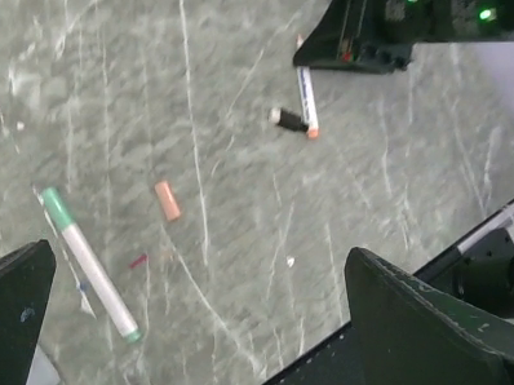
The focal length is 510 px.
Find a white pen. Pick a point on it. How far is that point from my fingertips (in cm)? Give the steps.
Where the fingertips would meet: at (199, 257), depth ≈ 14.9 cm
White pen: at (122, 317), depth ≈ 35.5 cm
Forward = object depth − fingertip depth = 35.5 − 14.9 = 20.6 cm
Right of the fingertips ≈ -6.2 cm
Down from the fingertips ≈ 6.7 cm
Straight-line distance = √(forward² + right² + down²) = √(20.6² + (-6.2)² + 6.7²) = 22.5 cm
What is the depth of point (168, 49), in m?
0.44
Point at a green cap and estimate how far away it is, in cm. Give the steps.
Location: (53, 203)
Opposite edges: (45, 189), (66, 226)
Span in pixels = √((66 − 45)² + (226 − 189)²) = 43 px
Real span ≈ 3.1 cm
Distance = focal length × real span ÷ span in pixels = 510 × 3.1 ÷ 43 = 36.8 cm
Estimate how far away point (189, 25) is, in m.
0.46
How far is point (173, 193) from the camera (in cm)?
40.7
